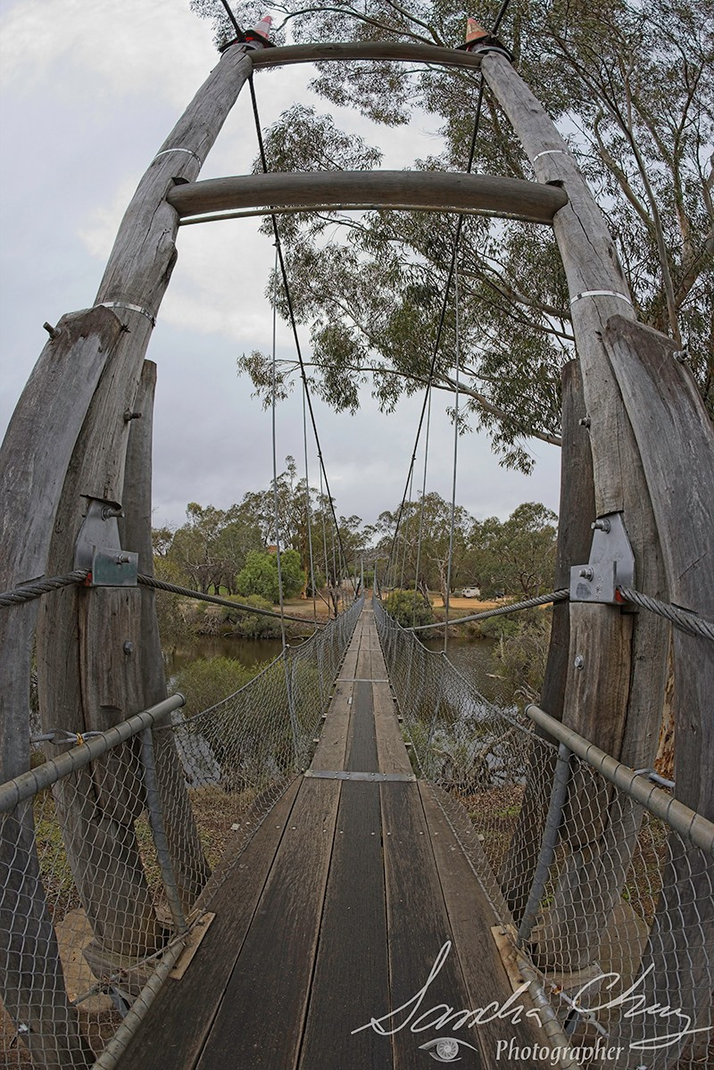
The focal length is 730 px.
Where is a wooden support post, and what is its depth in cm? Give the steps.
Pixel: (597, 632)
Edge pixels: (494, 53), (591, 958)
Span in the image = √((591 − 494)² + (958 − 53)²) = 910 px
Real span ≈ 370.9 cm
Distance = focal length × real span ÷ span in the image = 730 × 370.9 ÷ 910 = 297.5 cm
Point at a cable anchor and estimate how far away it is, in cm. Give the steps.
Pixel: (605, 564)
Edge pixels: (593, 601), (620, 512)
Span in the image = √((620 − 593)² + (601 − 512)²) = 93 px
Real span ≈ 36.9 cm
Distance = focal length × real span ÷ span in the image = 730 × 36.9 ÷ 93 = 289.6 cm
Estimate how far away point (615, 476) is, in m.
2.926
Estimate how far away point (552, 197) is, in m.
3.612
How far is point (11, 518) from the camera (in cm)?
265.6
